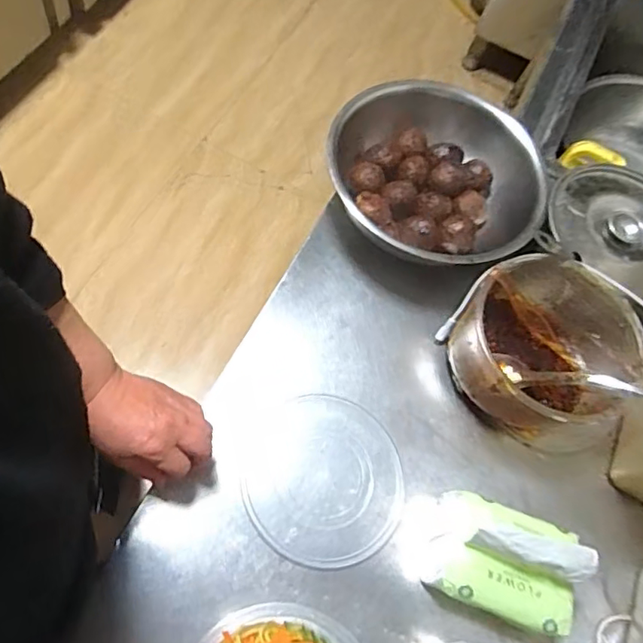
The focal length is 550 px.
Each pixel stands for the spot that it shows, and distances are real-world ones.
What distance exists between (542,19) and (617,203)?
56.62 inches

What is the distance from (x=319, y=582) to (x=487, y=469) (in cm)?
21.5

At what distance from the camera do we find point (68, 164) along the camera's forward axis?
1.56 meters

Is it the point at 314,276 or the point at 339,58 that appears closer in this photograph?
the point at 314,276

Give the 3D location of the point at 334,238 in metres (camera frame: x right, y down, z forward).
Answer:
(0.012, -0.105, 0.687)

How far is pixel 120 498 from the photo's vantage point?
508mm

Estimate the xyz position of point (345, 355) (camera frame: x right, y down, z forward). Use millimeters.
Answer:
(24, 37, 636)

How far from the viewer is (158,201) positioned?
159.9 cm

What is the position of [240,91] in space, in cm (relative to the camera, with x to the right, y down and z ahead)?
(-29.4, -81.2, 187.7)

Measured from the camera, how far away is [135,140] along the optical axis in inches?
65.69

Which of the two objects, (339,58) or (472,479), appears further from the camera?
(339,58)

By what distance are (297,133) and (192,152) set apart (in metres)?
0.36

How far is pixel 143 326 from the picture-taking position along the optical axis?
1.38 meters

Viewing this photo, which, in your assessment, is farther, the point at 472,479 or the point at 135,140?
the point at 135,140

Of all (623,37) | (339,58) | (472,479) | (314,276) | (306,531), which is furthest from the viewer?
(339,58)

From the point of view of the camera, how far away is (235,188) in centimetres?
167.4

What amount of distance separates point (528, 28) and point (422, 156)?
145.7cm

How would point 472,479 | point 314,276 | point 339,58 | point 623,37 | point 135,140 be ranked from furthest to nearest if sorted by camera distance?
point 339,58 → point 135,140 → point 623,37 → point 314,276 → point 472,479

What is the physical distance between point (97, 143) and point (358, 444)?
4.691 feet

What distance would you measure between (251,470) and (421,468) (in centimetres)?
18.0

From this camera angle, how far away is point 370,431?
60.5 centimetres

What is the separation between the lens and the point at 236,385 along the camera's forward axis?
1.929 ft

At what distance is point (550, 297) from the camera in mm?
674
